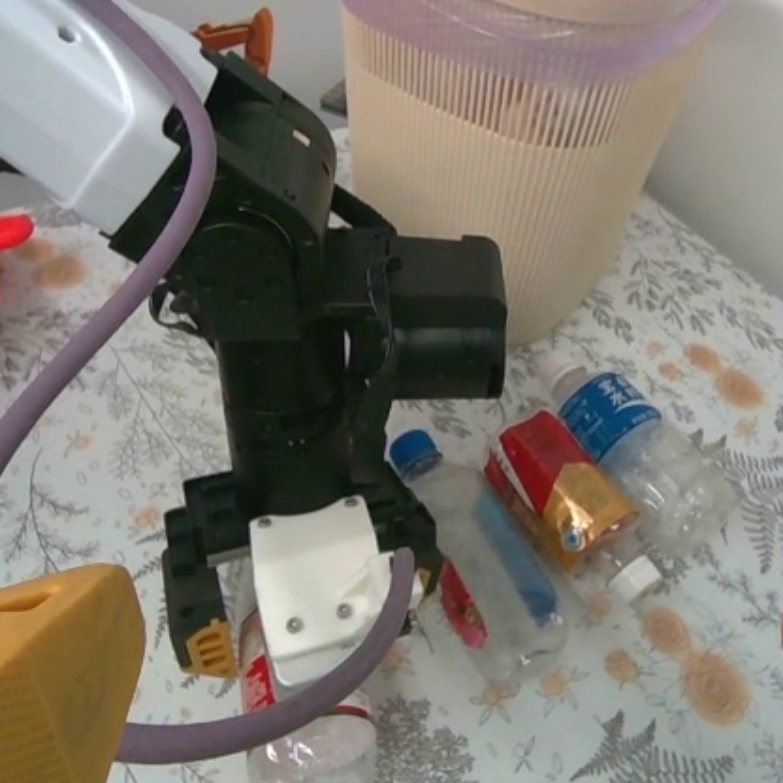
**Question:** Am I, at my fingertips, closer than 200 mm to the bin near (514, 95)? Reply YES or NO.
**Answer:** NO.

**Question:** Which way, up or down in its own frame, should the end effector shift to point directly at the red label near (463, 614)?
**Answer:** Down.

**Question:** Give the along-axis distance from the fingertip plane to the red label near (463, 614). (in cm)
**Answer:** 23.2 cm.

